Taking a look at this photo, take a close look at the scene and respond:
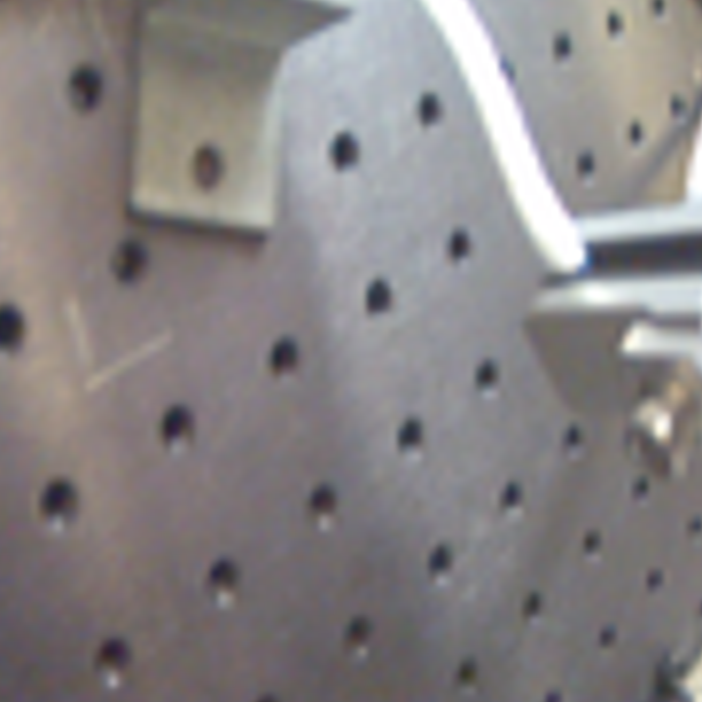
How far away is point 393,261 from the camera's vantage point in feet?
0.57

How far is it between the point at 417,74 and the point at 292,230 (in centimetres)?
4.2

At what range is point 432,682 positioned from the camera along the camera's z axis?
186 mm

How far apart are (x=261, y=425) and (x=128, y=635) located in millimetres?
40

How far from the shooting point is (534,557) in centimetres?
20.4

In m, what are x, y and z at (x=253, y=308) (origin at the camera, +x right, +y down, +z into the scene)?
(-0.019, -0.006, 0.157)

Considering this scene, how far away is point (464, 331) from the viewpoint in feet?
0.61

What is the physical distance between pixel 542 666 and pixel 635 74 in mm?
129

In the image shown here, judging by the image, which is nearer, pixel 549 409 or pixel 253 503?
pixel 253 503

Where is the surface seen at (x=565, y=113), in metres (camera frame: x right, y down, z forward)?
(0.056, -0.047, 0.205)

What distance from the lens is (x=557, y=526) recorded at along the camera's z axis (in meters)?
0.21

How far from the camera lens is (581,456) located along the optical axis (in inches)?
8.38

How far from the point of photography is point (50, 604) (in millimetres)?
135

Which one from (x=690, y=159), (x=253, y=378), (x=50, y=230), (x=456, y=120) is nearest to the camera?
(x=50, y=230)

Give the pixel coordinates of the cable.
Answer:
(487,81)

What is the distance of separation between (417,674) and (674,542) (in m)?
0.10

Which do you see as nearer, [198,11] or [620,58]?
[198,11]

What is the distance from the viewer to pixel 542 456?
204 millimetres
